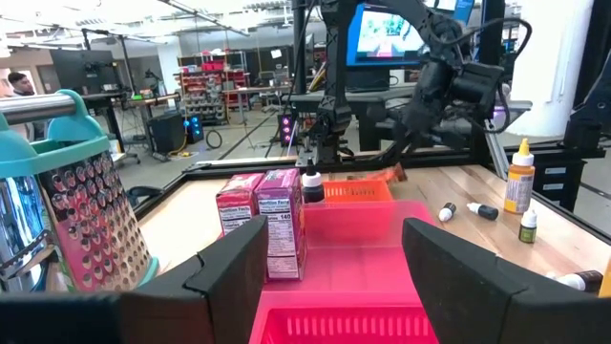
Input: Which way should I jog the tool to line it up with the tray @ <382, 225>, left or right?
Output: Right for the tray @ <382, 225>.
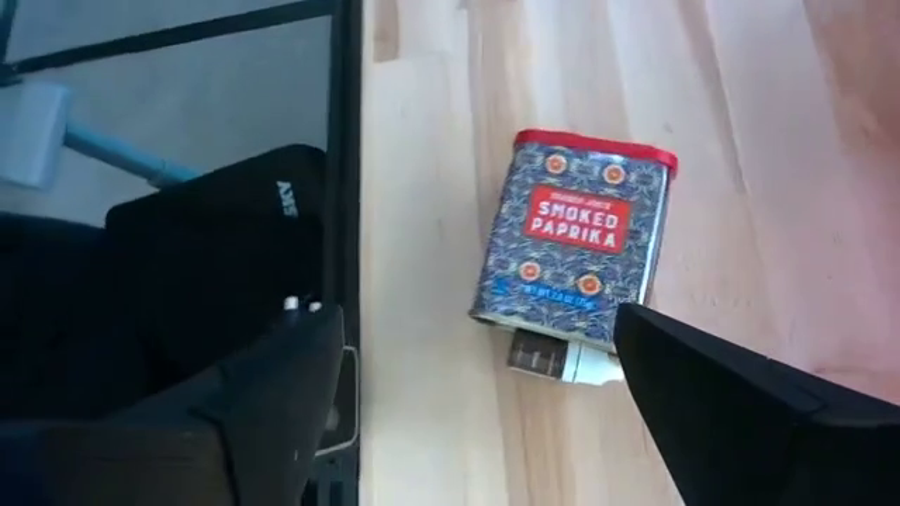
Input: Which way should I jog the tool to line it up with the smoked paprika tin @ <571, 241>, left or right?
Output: Right for the smoked paprika tin @ <571, 241>.
